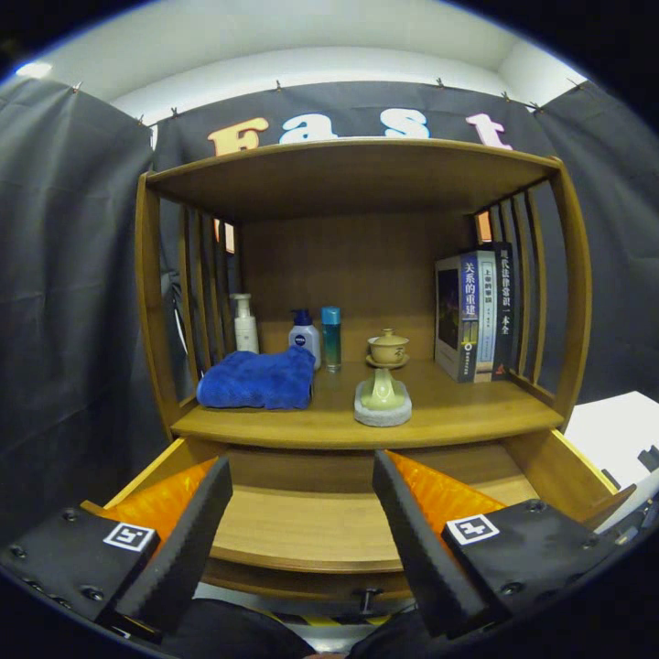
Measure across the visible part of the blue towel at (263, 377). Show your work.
Actual size ≈ 15.8 cm
Edges: (203, 377), (312, 377)
Size in pixels = 312 − 203 = 109 px
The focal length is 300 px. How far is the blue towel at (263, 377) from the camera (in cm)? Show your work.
Depth = focal length × actual size / size in pixels = 300 × 15.8 / 109 = 43.5 cm
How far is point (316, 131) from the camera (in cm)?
87.1
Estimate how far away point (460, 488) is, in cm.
9.5
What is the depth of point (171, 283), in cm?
112.7
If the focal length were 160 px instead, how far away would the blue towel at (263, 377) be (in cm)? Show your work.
Depth = focal length × actual size / size in pixels = 160 × 15.8 / 109 = 23.2 cm
